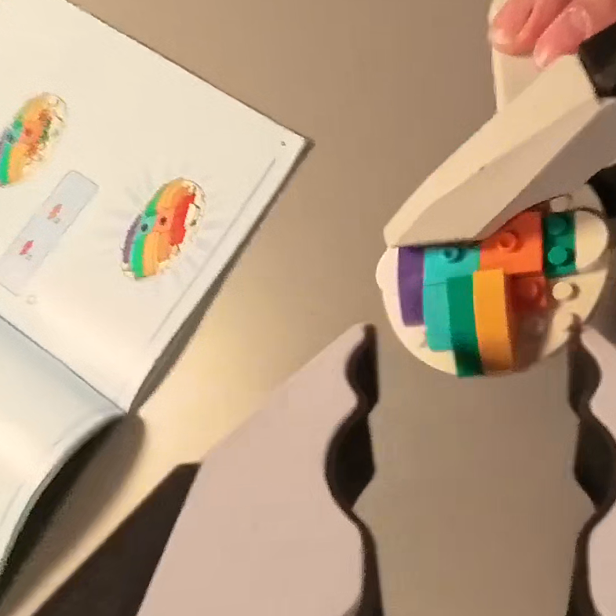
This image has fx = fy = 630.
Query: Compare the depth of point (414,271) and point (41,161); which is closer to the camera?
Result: point (414,271)
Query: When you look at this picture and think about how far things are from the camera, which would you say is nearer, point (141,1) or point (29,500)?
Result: point (29,500)
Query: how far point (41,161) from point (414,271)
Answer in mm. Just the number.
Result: 206
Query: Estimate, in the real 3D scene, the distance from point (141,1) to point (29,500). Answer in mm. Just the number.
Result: 212
